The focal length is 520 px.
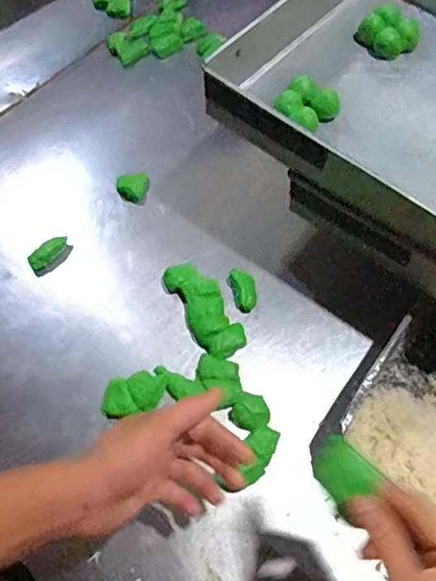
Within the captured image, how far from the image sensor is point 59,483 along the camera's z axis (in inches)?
13.56

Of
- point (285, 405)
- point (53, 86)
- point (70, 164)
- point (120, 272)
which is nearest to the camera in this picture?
point (285, 405)

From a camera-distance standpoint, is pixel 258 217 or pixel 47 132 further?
pixel 47 132

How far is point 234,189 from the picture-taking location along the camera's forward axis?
0.728 m

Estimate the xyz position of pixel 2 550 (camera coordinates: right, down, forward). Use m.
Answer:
(-0.137, 0.165, 0.336)

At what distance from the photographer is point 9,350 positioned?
0.625 m

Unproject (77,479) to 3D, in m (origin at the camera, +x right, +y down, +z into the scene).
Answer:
(-0.093, 0.125, 0.348)

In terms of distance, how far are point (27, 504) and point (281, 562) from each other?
0.872 feet

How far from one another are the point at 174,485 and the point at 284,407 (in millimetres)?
168

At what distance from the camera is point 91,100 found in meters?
0.845

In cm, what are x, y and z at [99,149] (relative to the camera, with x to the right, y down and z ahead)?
(-17.9, -21.4, 79.1)

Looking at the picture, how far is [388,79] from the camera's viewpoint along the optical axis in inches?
24.70

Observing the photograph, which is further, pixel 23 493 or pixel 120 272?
pixel 120 272

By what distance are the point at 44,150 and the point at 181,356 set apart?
0.397 meters

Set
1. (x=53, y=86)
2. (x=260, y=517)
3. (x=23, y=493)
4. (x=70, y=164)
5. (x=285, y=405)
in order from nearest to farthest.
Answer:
(x=23, y=493), (x=260, y=517), (x=285, y=405), (x=70, y=164), (x=53, y=86)

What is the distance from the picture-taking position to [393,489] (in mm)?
343

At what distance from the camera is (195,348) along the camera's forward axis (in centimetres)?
60.1

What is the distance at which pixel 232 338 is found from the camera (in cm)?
58.7

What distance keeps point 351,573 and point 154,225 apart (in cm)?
45.2

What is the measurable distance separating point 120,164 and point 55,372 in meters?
0.331

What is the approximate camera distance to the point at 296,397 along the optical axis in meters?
0.564

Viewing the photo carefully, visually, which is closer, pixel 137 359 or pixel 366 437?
pixel 366 437

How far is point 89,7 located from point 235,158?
437 mm
